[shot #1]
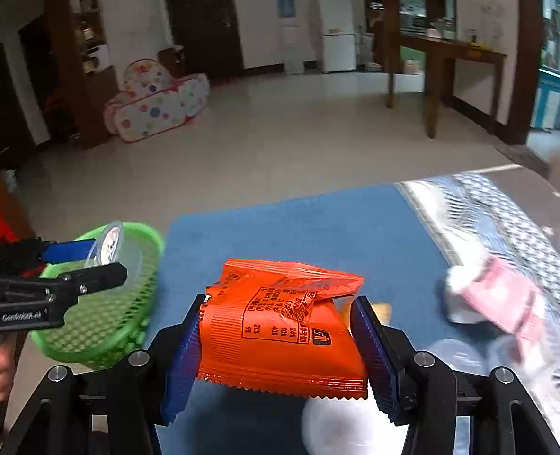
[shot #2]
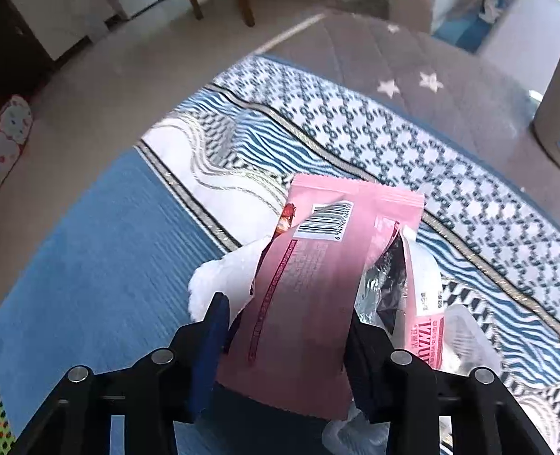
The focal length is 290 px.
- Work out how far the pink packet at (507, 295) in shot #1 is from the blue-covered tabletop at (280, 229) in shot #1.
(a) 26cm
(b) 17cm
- a
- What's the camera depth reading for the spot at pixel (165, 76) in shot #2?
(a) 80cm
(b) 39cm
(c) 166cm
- c
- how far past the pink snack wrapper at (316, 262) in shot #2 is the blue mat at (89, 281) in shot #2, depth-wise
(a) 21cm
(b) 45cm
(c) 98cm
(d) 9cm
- d
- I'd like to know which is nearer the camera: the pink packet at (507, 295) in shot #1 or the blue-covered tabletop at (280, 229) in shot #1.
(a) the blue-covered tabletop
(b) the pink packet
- b
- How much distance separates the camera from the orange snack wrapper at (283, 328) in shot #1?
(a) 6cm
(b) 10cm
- b
